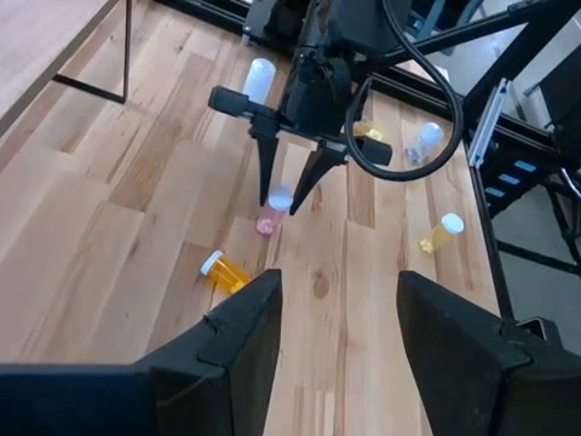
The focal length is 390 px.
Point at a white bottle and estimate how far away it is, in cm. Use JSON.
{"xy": [420, 147], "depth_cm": 59.9}
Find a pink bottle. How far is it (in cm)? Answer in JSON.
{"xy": [275, 210], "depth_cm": 39.7}
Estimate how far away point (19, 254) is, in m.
0.332
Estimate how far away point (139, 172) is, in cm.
42.1
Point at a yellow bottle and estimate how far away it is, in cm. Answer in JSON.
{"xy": [220, 270], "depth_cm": 38.0}
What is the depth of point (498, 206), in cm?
87.0
